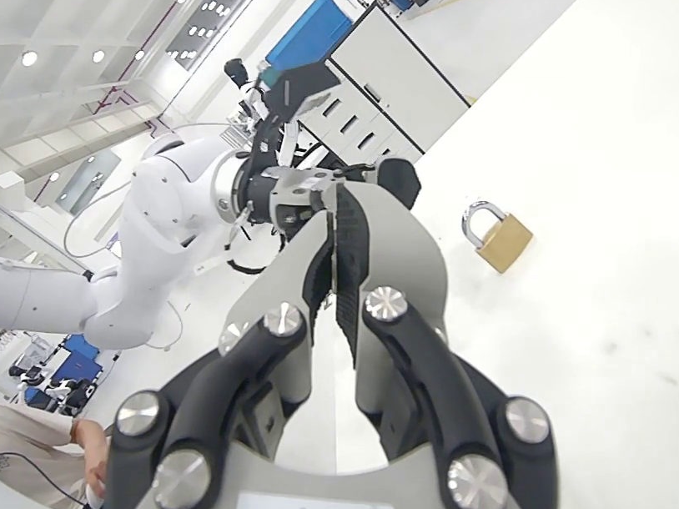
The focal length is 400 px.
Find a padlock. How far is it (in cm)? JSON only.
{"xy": [503, 241], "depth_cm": 33.6}
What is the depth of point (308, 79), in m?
0.326
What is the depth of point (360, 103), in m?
1.910
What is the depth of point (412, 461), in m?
0.060
